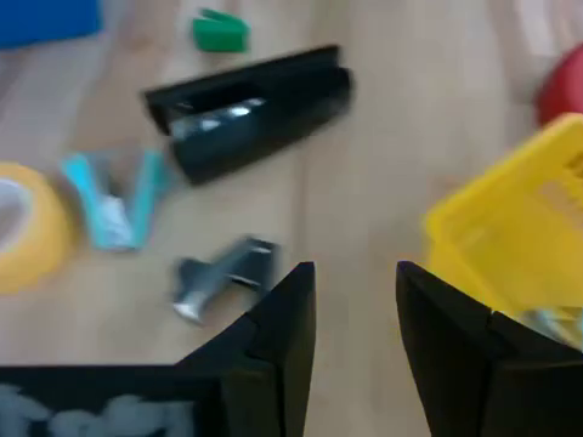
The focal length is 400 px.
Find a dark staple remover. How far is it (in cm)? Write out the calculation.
Pixel: (244, 266)
Opposite edges: (174, 297), (273, 261)
Apparent span = sqrt((273 - 174)^2 + (297 - 261)^2) = 105 px
Physical span ≈ 4.8 cm
Depth = focal length * physical span / apparent span = 400 * 4.8 / 105 = 18.3 cm
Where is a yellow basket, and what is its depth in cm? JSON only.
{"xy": [570, 231], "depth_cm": 22.6}
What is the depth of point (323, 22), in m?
0.297
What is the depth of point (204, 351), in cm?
6.2
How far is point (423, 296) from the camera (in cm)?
8.4
